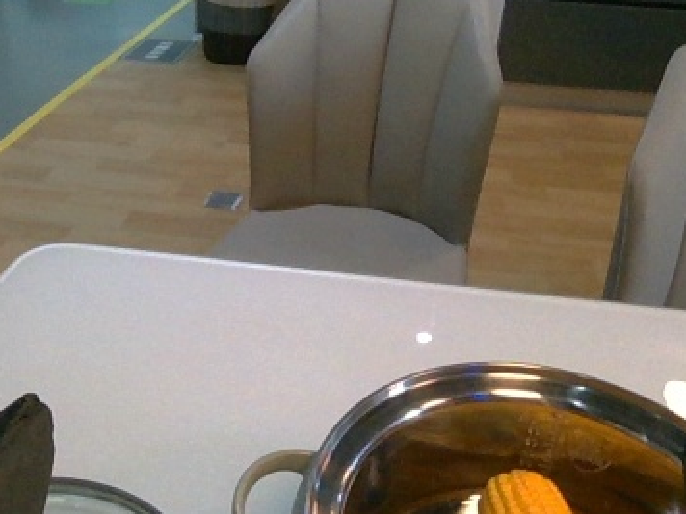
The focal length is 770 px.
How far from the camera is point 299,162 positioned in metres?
1.547

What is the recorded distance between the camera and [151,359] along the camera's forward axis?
674 millimetres

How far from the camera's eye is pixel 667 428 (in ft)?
1.428

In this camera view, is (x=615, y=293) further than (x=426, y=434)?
Yes

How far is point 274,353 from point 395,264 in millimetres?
743

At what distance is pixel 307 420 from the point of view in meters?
0.620

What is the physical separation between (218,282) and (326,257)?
64.4cm

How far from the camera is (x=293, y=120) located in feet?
4.907

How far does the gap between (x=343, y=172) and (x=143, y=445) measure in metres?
1.057

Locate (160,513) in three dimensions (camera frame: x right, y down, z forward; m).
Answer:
(-0.124, 0.174, 0.513)

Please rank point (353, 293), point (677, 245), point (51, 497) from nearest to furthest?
point (51, 497), point (353, 293), point (677, 245)

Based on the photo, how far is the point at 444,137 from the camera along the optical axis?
4.717ft

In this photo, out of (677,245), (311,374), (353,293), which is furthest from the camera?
(677,245)

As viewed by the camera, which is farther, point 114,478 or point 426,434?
point 114,478

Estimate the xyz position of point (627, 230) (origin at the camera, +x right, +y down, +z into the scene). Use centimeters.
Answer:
(41.0, -3.9, 113.8)

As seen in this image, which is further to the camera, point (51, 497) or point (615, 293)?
point (615, 293)

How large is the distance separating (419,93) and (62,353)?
95.8 cm

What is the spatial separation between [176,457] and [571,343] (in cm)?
38.5

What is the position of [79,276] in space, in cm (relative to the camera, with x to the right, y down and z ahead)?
(-27.3, 2.0, 78.2)

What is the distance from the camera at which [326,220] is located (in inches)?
61.21

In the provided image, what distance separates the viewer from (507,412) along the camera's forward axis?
0.447 m

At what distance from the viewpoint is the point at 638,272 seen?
114.8 centimetres

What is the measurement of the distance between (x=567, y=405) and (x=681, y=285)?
0.845 metres
